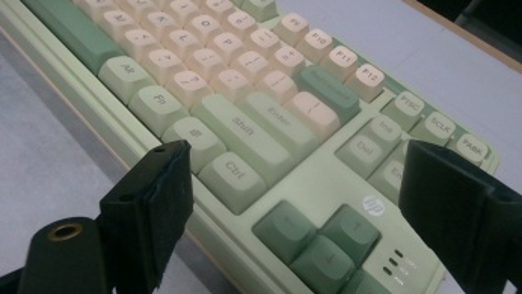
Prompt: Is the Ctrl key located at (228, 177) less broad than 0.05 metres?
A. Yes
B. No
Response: A

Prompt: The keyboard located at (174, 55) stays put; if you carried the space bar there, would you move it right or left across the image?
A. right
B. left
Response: A

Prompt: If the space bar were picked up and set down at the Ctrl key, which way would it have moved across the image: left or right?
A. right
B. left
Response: A

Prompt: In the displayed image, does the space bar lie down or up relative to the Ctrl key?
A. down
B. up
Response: B

